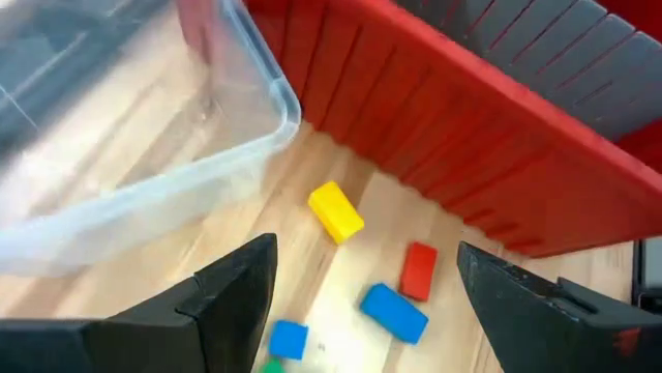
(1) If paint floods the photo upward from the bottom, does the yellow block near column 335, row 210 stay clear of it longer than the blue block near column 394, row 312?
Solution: yes
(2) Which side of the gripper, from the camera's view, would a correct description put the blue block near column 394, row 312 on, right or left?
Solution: right
